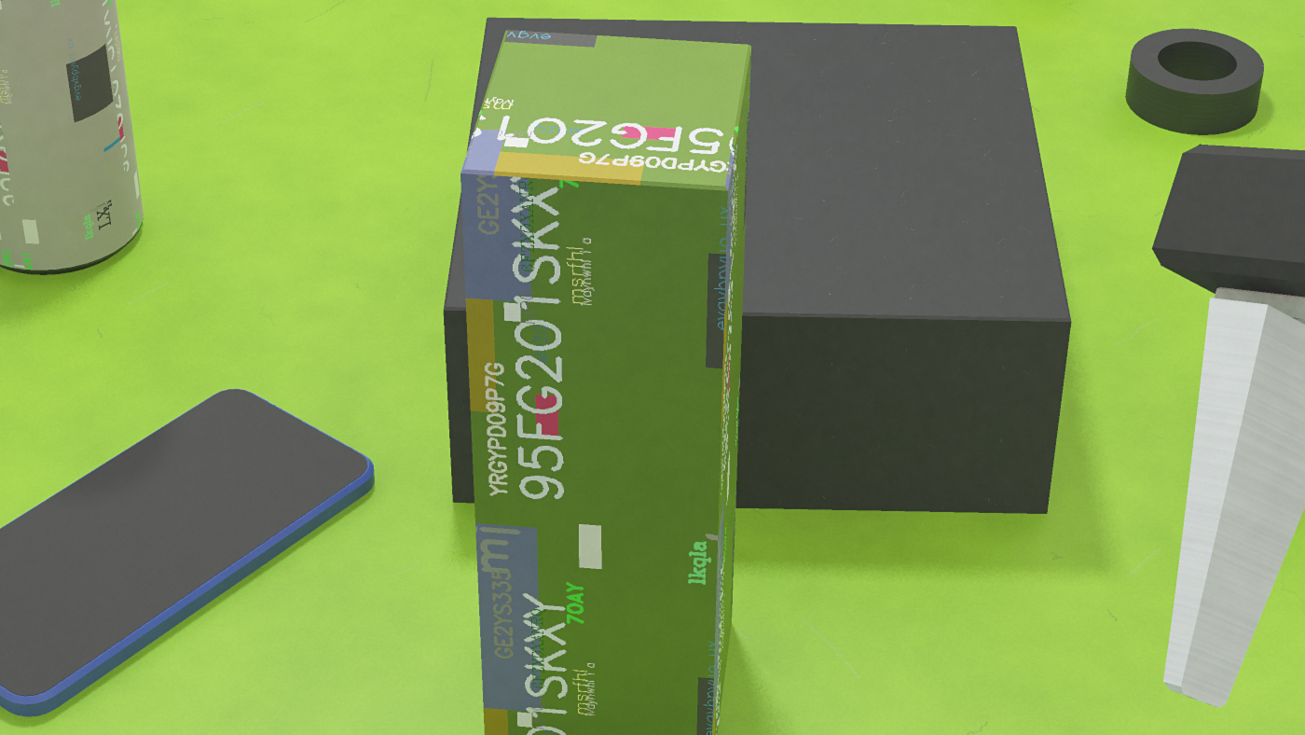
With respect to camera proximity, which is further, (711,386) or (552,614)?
(552,614)

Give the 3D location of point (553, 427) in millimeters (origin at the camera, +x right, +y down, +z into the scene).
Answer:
(-26, 16, 686)

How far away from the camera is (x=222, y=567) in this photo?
32.43 inches

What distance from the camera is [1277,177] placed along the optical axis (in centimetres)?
62.1

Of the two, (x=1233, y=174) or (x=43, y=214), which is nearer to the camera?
(x=1233, y=174)

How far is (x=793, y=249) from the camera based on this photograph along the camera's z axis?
843 mm

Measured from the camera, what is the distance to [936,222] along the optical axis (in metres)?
0.857

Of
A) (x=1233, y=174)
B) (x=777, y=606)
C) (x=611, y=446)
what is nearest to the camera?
(x=1233, y=174)

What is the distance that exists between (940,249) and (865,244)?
2.4 cm

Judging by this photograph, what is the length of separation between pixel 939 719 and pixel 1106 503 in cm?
12.1

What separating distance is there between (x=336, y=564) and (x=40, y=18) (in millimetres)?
224

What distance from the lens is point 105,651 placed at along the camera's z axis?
79.2 centimetres

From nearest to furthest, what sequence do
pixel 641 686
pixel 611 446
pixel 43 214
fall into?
pixel 611 446 → pixel 641 686 → pixel 43 214

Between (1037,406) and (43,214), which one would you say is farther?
(43,214)

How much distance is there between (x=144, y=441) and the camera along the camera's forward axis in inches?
34.45

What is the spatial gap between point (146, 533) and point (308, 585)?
0.056m

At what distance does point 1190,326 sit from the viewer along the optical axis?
947 millimetres

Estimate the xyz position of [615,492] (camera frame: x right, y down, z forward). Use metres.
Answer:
(-0.010, 0.033, 0.697)

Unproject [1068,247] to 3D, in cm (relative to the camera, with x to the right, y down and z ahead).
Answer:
(15.8, -4.5, 98.8)

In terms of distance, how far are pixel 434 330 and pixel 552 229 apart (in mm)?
298

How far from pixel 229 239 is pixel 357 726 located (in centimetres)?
27.1

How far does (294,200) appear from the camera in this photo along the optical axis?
39.78 inches

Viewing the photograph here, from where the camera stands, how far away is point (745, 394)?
83.3cm
